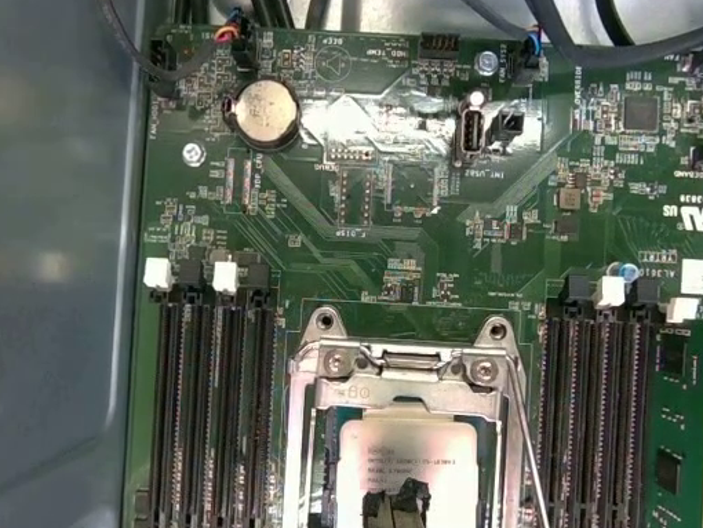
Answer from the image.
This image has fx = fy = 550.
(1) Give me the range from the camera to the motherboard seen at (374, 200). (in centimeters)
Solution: approx. 18.3 centimeters
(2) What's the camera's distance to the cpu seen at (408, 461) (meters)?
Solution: approx. 0.167 meters
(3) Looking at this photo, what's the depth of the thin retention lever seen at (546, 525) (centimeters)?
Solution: approx. 17.1 centimeters
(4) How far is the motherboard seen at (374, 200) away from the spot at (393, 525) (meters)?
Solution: approx. 0.100 meters
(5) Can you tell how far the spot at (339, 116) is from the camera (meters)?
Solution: approx. 0.185 meters
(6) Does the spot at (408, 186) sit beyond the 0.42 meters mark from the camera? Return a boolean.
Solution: false
